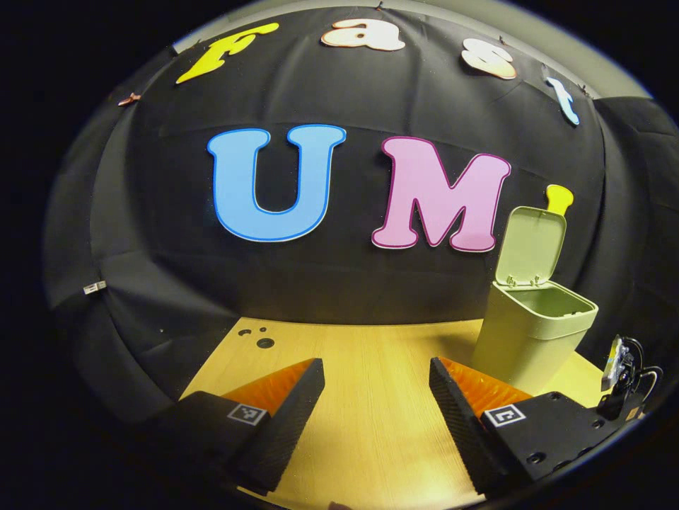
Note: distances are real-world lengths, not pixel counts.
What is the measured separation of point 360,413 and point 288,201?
0.544 metres

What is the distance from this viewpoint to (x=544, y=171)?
0.437 meters

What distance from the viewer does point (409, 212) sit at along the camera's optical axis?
49.9cm

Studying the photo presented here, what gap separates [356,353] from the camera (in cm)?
57.4

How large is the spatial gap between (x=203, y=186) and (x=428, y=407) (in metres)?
0.776

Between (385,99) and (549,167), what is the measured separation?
56.3cm

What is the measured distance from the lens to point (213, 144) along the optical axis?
42.6 cm

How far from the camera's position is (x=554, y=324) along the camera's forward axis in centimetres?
21.1

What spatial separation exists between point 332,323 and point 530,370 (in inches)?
22.37

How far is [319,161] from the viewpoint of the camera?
0.457 metres

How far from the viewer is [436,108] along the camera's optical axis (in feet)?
1.303

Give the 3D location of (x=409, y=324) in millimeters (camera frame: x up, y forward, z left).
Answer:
(-267, 700, -231)

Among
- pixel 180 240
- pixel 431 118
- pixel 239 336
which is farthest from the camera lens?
pixel 239 336

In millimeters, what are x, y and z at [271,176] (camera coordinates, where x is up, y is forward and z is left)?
(200, 468, 157)

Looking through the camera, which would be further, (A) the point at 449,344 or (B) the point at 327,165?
(A) the point at 449,344

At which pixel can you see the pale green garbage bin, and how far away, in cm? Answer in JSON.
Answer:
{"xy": [532, 333], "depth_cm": 24.3}

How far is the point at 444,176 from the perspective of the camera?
0.464 metres
